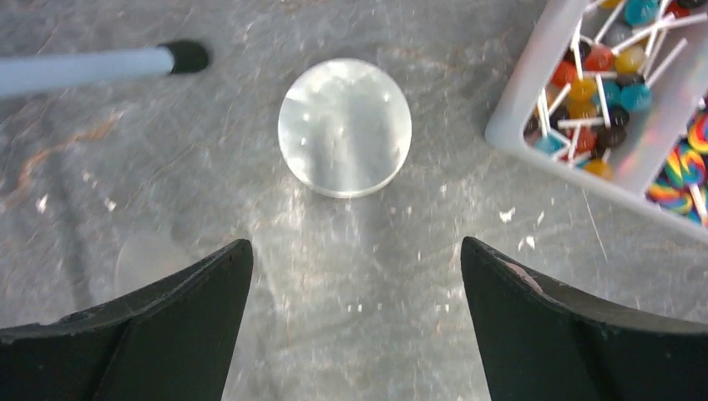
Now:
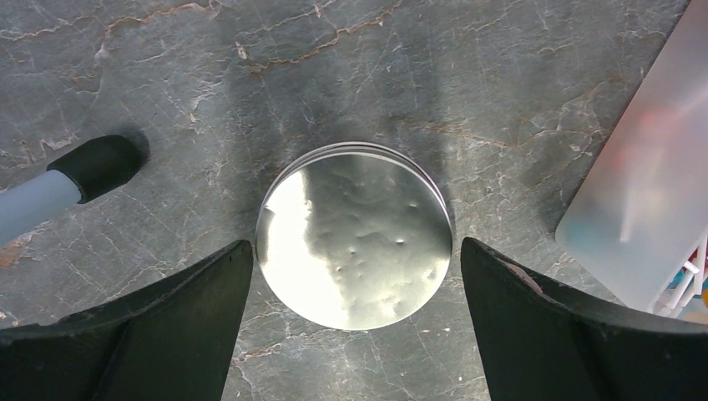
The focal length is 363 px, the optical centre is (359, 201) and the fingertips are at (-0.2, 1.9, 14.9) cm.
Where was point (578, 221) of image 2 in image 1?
[500, 125]
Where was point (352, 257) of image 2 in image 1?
[342, 135]
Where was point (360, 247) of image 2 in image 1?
[348, 128]
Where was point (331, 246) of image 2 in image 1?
[328, 125]
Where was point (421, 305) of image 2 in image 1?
[389, 177]
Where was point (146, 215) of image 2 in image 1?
[203, 103]
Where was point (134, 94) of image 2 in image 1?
[210, 18]
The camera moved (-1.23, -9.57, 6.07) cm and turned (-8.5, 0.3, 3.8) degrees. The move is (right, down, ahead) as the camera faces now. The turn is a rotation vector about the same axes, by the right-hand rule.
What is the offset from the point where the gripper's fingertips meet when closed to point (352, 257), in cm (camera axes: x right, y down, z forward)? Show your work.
In image 1: (342, 135)
Lens distortion: small
Without the rotation = (342, 135) rotated by (8.5, -0.3, -3.8) degrees = (333, 79)
Parallax in y = 79 - 257 = -178 px
Pixels from centre = 79 - 201 = -122 px
Depth = (focal length * move down - pixels from centre * move ahead) / parallax = (363 * (-9.57) - (-122) * 6.07) / (-178) = (-3473.91 - (-740.54)) / (-178) = -2733.37 / (-178) = 15.4 cm
Right of the camera = (x - centre x) * depth / focal length = (352 - 359) * 15.4 / 363 = -0.3 cm
Down from the camera = (y - centre y) * depth / focal length = (257 - 201) * 15.4 / 363 = 2.4 cm
From the fingertips = (right, down, depth) - fingertips = (-0.3, 2.4, 15.4) - (-0.2, 1.9, 14.9) = (-0.1, 0.5, 0.5) cm
Between the fingers? yes
